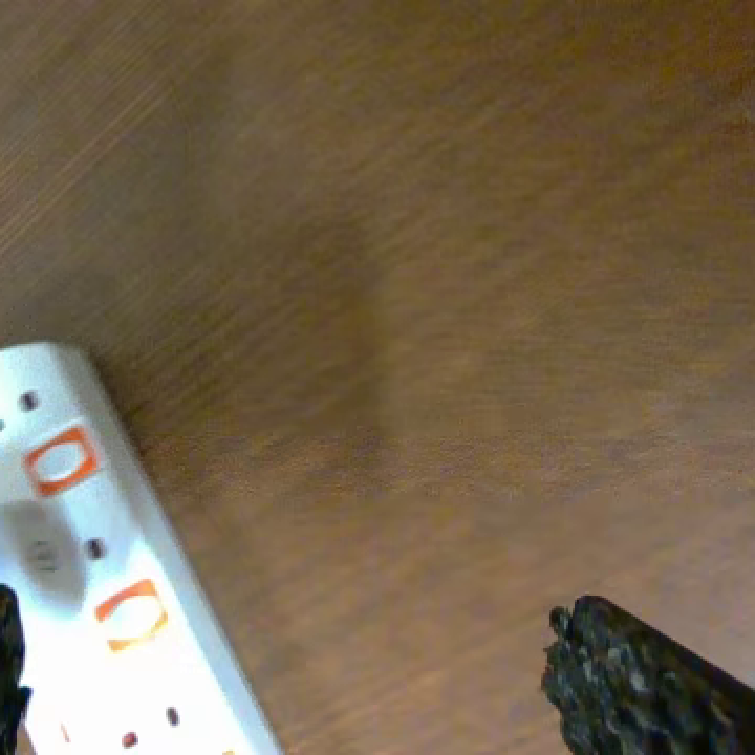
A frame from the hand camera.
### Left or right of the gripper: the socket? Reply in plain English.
For alignment with the socket, the direction of travel is left.

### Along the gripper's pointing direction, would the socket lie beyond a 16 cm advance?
No

